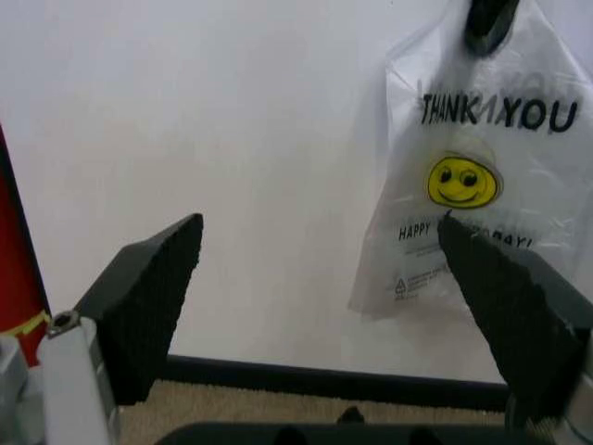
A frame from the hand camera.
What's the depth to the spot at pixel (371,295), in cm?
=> Its depth is about 45 cm.
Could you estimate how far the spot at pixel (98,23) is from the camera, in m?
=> The camera is 0.46 m from the spot at pixel (98,23).
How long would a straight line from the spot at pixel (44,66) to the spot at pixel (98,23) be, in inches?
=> My estimate is 4 in.
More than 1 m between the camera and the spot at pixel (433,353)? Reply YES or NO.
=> NO
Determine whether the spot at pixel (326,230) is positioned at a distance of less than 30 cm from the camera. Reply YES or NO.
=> NO
